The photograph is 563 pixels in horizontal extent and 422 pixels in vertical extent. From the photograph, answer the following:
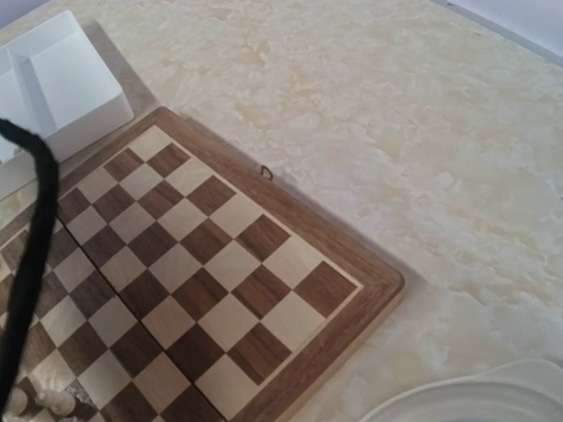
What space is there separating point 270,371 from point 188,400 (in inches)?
2.13

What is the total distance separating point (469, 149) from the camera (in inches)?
15.11

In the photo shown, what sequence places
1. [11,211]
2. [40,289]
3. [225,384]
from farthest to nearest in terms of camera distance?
[11,211], [40,289], [225,384]

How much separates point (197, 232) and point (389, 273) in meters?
0.143

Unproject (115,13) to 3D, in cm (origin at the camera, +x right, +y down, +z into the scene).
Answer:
(-24.3, -29.1, 63.7)

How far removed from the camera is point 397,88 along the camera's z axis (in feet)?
1.445

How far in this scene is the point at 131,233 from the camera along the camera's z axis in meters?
0.356

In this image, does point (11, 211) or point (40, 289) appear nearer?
point (40, 289)

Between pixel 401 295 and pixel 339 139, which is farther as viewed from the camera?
pixel 339 139

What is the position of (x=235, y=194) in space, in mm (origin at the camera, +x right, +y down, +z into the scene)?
(-36, -13, 363)

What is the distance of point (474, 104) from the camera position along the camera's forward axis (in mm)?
414

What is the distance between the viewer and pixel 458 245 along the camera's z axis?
333 millimetres

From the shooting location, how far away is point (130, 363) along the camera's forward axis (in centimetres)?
29.3

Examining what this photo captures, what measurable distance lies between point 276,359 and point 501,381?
0.443 ft

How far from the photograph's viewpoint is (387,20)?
0.511 m

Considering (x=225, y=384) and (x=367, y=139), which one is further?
(x=367, y=139)

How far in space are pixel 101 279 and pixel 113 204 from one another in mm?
71

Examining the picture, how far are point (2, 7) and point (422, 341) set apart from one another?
2.740ft

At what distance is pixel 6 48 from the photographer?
1.900 feet

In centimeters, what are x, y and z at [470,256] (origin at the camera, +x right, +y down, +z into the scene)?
(13.7, 3.3, 32.7)

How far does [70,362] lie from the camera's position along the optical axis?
0.299 meters

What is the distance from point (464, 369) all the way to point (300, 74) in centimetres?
32.5

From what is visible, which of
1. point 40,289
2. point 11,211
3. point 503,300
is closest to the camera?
point 503,300
